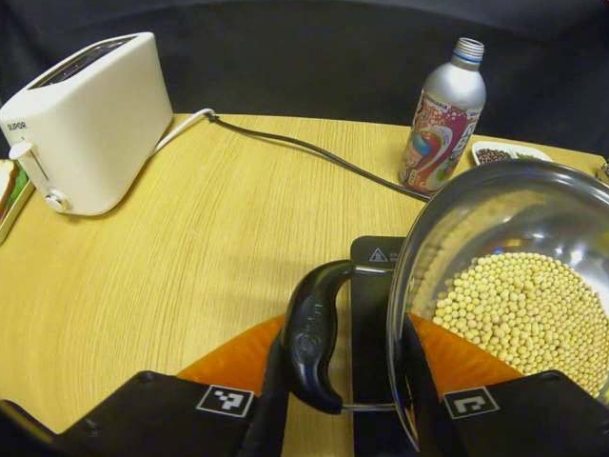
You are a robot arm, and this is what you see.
**What's the range from the camera to the spot at (326, 241) in inches?**
about 10.9 inches

**Is the spot at (503, 334) out past 3 inches from the camera? Return a boolean.**
true

**What's the distance to the tabletop seen at (151, 271) from the camera position in inches?**
about 10.1 inches

**Let me know the depth of the spot at (197, 323). Report lengths in inches.**
about 8.9 inches

